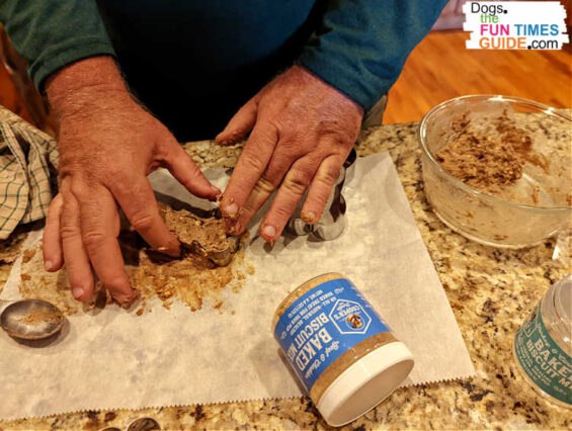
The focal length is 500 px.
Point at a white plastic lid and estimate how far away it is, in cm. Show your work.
Location: (365, 383)
Opposite edges: (324, 417), (408, 349)
Apparent size = sqrt((408 - 324)^2 + (417 - 349)^2) = 108 px
Actual size ≈ 6.6 cm
Distance = focal length * actual size / apparent size = 500 * 6.6 / 108 = 30.6 cm
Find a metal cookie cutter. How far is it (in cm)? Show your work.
Location: (330, 210)
Opposite edges: (299, 236), (356, 153)
Apparent size = sqrt((356 - 299)^2 + (236 - 153)^2) = 101 px
Actual size ≈ 8.6 cm
Distance = focal length * actual size / apparent size = 500 * 8.6 / 101 = 42.6 cm
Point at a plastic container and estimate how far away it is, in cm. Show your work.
Location: (339, 348)
Opposite edges: (301, 285), (376, 405)
Apparent size = sqrt((376 - 301)^2 + (405 - 285)^2) = 142 px
Actual size ≈ 8.9 cm
Distance = focal length * actual size / apparent size = 500 * 8.9 / 142 = 31.3 cm
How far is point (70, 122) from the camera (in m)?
0.400
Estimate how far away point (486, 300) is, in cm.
38.3
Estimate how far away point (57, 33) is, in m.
0.396
